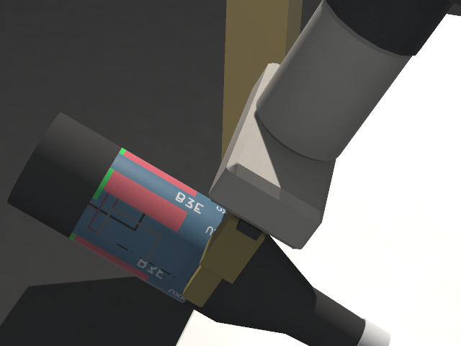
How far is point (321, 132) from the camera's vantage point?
52.6 centimetres

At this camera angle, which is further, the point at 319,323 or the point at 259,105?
the point at 319,323

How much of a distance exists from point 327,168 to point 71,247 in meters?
1.662

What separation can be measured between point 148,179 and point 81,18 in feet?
8.128

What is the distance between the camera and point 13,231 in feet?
7.185

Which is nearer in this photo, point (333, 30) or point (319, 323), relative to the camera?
point (333, 30)

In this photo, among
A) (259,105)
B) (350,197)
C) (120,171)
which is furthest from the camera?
(350,197)

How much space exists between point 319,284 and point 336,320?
0.363m

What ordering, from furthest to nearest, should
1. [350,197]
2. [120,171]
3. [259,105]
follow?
[350,197] → [120,171] → [259,105]

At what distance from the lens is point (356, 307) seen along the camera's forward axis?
94.0cm

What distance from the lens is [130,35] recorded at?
2.915m

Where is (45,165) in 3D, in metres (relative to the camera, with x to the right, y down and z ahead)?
(-0.101, -0.004, 0.569)

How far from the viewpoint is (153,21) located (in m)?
2.991

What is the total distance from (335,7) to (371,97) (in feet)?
0.164

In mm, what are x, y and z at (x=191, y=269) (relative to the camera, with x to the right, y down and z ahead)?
(-21, 53, 579)

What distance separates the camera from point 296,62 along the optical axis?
521 mm

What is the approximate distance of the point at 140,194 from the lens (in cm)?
57.7

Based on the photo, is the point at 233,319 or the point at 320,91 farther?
the point at 233,319

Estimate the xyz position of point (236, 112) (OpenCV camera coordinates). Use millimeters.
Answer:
(10, -104, 1783)

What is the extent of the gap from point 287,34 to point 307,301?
112.2cm

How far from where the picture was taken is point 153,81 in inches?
106.80

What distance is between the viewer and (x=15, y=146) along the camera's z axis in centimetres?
244.9

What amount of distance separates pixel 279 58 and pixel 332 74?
1.200 m
